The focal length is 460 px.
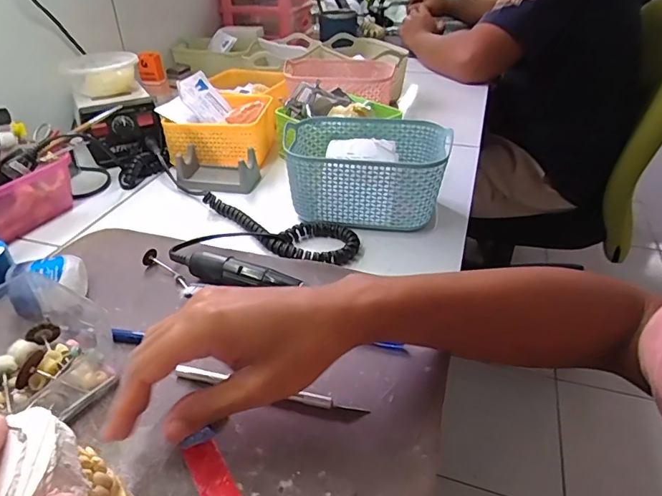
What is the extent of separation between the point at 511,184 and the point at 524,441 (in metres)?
0.59

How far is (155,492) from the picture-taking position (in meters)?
0.26

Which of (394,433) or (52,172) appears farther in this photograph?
(52,172)

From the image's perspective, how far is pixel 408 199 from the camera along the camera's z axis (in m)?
0.47

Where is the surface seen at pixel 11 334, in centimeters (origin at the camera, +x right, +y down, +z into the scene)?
(-25.0, 6.8, 34.1)

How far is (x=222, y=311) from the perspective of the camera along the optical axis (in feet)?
0.78

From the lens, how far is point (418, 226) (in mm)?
492

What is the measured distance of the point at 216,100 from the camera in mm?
675

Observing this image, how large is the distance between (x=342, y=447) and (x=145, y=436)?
0.13 meters

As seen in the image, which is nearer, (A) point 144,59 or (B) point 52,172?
(B) point 52,172

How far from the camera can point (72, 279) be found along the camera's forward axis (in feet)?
1.24

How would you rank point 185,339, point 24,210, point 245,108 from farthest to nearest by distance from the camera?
point 245,108, point 24,210, point 185,339

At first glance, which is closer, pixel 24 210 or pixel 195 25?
pixel 24 210

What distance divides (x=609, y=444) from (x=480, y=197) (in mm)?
600

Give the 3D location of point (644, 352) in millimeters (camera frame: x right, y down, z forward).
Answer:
(206, 70, 316)

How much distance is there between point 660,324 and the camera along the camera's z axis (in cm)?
31.7

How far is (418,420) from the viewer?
12.01 inches

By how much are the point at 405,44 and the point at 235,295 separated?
1.08m

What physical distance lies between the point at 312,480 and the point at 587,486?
1.00 metres

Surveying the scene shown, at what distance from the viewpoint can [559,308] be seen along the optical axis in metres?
0.33

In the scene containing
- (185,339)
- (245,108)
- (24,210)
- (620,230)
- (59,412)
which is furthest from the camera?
(620,230)

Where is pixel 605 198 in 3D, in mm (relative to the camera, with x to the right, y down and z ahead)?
(664, -118, 1177)

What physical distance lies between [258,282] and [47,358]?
16.8cm
